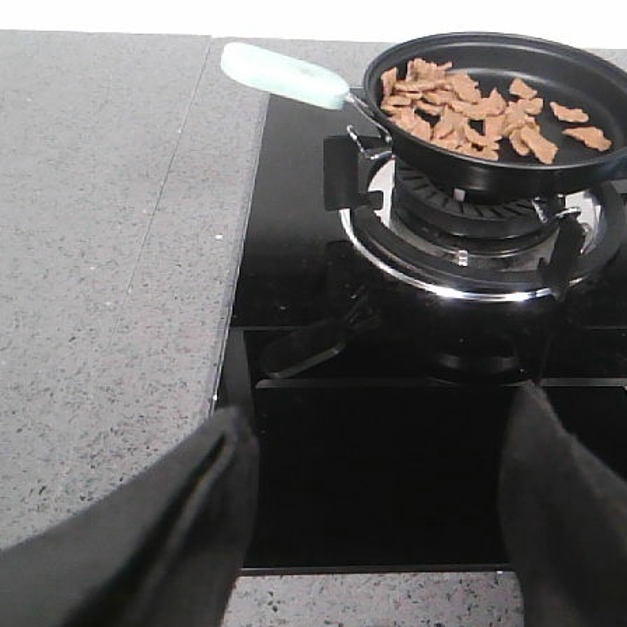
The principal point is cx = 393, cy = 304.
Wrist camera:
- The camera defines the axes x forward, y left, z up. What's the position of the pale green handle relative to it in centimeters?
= (32.7, 6.6, 11.3)
